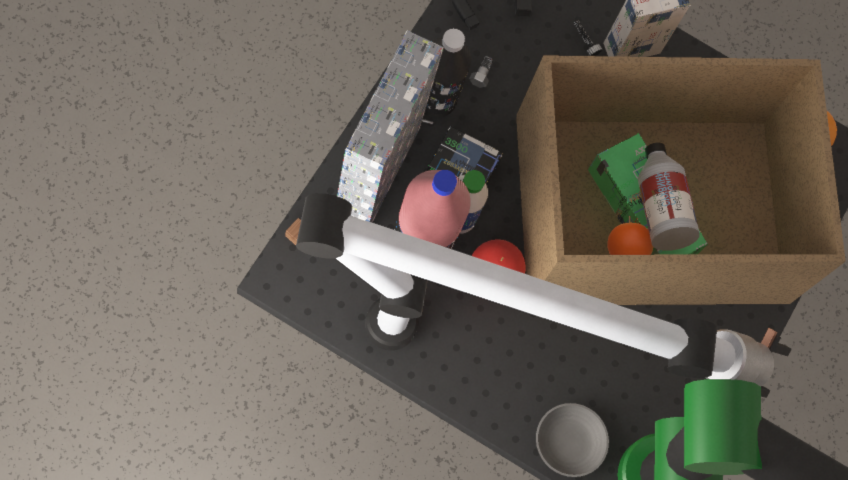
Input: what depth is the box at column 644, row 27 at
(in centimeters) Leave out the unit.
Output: 222
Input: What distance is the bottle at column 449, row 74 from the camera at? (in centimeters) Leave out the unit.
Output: 213
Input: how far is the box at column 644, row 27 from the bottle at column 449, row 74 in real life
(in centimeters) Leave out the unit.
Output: 31
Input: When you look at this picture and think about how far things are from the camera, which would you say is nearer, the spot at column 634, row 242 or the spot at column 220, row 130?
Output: spot at column 634, row 242
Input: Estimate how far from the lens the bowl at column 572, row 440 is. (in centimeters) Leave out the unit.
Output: 214
